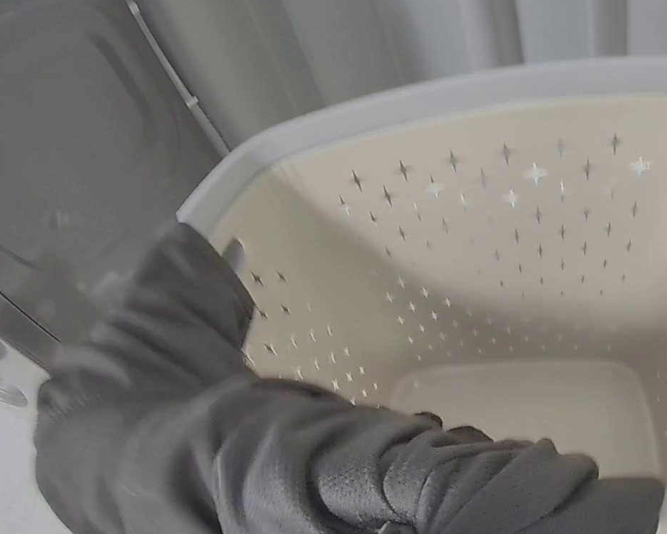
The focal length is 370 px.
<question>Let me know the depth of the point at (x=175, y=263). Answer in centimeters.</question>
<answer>Depth: 23.8 centimeters.</answer>
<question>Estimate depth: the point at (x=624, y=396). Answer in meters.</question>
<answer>Around 0.326 meters.</answer>
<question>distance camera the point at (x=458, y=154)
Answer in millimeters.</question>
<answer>269 millimeters, roughly.</answer>
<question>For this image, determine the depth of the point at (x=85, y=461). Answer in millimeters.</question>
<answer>The depth is 123 millimeters.</answer>
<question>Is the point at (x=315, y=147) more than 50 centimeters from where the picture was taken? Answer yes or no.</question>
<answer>No</answer>
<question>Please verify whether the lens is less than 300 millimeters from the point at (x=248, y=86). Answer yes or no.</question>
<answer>No</answer>
